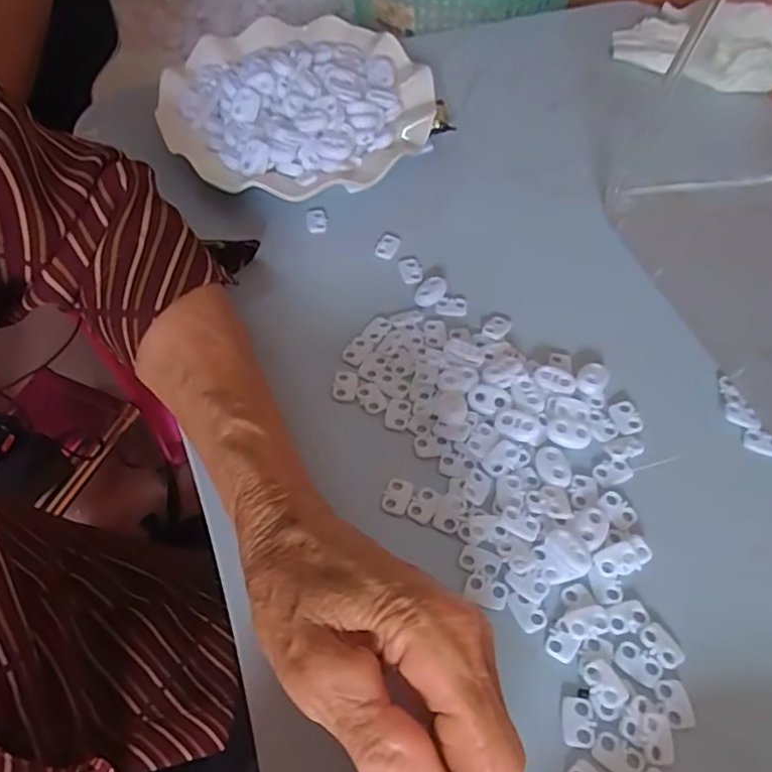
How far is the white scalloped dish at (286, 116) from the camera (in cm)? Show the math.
Endpoints: (155, 113), (438, 106)
Physical size ≈ 19.4 cm
Apparent size = √((438 - 155)² + (113 - 106)²) = 283 px
Focal length ≈ 600 px
Distance = focal length · physical size / apparent size = 600 · 19.4 / 283 = 41.1 cm
